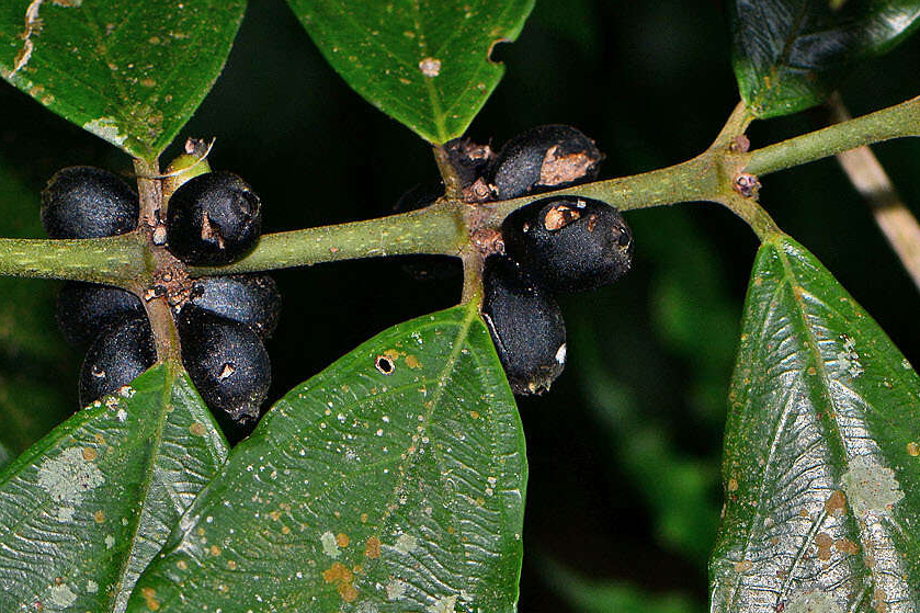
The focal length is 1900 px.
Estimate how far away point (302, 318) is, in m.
0.248
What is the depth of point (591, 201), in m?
0.159
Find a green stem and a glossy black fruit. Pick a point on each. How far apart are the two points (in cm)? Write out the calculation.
Green stem: pixel (443, 214), depth ≈ 16.3 cm
Glossy black fruit: pixel (523, 328), depth ≈ 16.2 cm
Gap in the image plane ≈ 1.2 cm
Depth gap = 16.3 - 16.2 = 0.1 cm
Total distance = √(gap in the image plane² + depth gap²) = √(1.2² + 0.1²) = 1.2 cm
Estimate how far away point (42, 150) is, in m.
0.213
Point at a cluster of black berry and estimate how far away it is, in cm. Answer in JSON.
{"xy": [545, 250], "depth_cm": 15.8}
